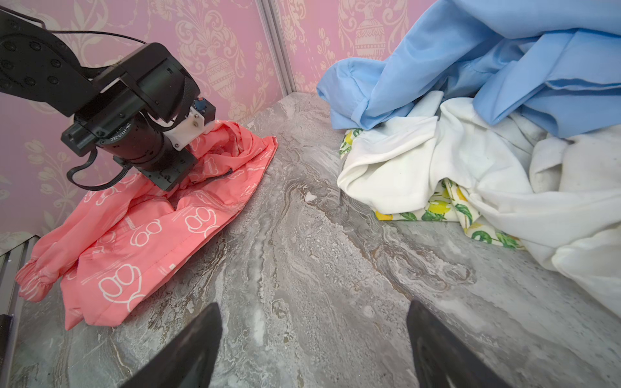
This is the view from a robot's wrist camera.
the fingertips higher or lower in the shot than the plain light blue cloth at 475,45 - Lower.
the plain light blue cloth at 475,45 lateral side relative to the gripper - Right.
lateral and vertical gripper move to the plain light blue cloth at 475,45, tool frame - Right by 210 millimeters / up by 115 millimeters.
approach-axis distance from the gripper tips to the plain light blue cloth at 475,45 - 257 millimeters.
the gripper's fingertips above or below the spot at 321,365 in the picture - Above.
